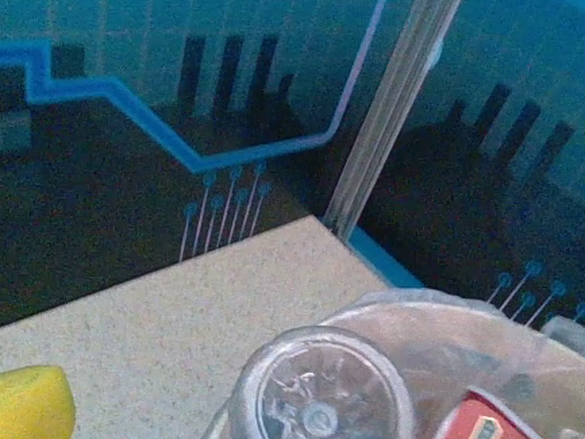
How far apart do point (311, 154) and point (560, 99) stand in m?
0.305

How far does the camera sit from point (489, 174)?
25.18 inches

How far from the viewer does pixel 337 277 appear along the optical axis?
716mm

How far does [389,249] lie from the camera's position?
790mm

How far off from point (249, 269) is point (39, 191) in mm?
288

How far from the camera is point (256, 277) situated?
2.215ft

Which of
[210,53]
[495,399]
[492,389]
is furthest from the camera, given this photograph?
[210,53]

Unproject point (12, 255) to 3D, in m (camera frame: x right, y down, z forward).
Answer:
(-0.251, 0.032, 0.485)

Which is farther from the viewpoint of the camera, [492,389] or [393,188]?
[393,188]

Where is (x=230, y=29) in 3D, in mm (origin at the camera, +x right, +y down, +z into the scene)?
(-57, -174, 479)

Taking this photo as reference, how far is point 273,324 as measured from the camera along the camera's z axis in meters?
0.626

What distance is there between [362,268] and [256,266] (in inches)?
6.16

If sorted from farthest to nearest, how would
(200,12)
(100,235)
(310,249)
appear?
(310,249) → (100,235) → (200,12)

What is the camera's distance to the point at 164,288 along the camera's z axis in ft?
2.042

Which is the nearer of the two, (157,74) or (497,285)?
(157,74)

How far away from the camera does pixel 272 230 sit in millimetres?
752

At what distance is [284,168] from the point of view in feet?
2.217

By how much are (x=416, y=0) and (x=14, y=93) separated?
453mm

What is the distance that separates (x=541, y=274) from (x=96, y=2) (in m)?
0.553

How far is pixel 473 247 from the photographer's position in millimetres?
683

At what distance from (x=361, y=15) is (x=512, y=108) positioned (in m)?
0.207

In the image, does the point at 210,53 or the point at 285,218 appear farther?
the point at 285,218

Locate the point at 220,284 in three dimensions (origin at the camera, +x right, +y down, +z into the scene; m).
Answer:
(-0.087, 0.079, 0.651)
